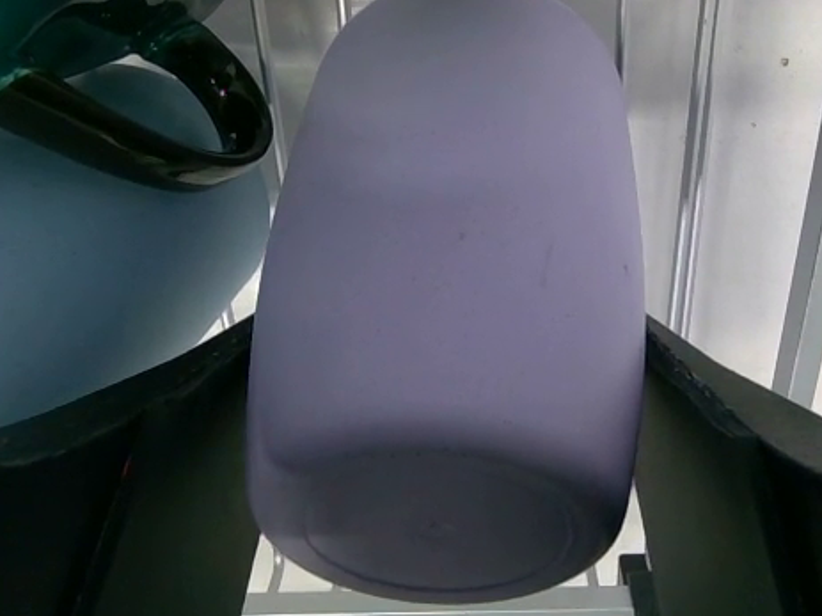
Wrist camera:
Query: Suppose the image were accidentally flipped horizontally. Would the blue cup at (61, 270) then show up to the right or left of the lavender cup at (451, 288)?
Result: right
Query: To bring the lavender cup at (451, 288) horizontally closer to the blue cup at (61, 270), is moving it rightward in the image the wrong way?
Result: yes
